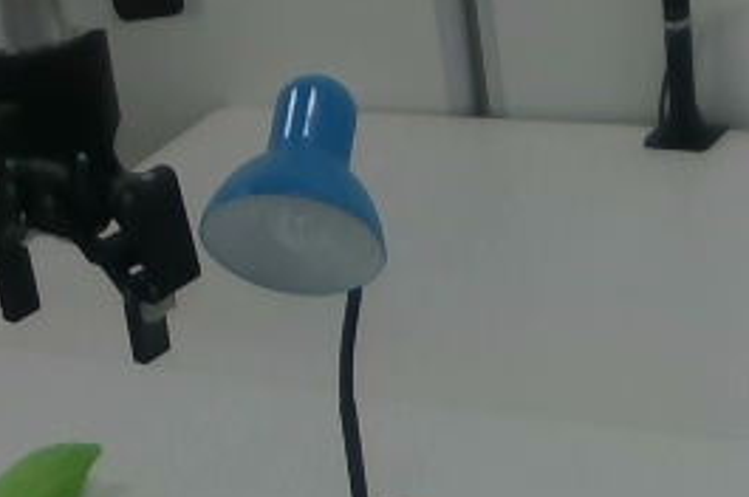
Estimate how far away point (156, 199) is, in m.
0.82
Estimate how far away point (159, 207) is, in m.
0.82
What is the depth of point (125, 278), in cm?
84.1
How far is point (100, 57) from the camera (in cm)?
80.7
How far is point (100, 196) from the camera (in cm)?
82.5
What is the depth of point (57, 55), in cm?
79.6
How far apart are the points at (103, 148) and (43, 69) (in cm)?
5.1
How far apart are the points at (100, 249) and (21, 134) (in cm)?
6.8
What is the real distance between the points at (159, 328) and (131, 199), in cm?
7.8
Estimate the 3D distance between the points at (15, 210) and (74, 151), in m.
0.06
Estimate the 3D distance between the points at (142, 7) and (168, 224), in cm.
10.2
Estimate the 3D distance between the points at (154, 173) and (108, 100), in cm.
4.2
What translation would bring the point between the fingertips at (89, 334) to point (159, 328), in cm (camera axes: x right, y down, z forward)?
4.4, 0.1, -3.9
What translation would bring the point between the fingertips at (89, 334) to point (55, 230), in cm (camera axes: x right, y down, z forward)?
-0.6, -4.8, -4.8
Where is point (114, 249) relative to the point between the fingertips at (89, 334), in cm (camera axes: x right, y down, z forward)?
2.6, -3.6, -6.1
